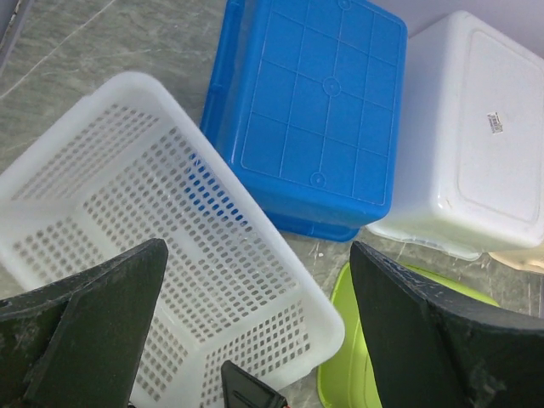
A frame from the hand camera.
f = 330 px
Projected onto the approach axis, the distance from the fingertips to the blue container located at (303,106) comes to 30.8 cm.
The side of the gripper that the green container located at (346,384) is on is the right.
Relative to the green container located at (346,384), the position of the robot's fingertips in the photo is higher.
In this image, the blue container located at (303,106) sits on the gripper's right.
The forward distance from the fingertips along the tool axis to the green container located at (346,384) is 3.3 cm.
